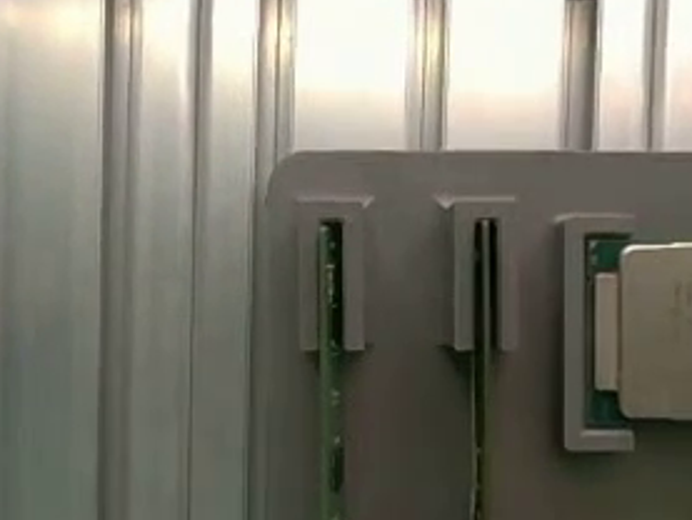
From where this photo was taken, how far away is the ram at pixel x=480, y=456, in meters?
0.239 m
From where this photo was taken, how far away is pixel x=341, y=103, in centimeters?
26.1 cm
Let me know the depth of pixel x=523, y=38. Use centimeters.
26.2 cm
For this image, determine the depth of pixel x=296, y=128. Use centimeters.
26.0 cm
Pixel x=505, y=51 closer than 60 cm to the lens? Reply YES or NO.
YES
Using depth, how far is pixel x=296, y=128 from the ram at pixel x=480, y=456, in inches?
3.8 in
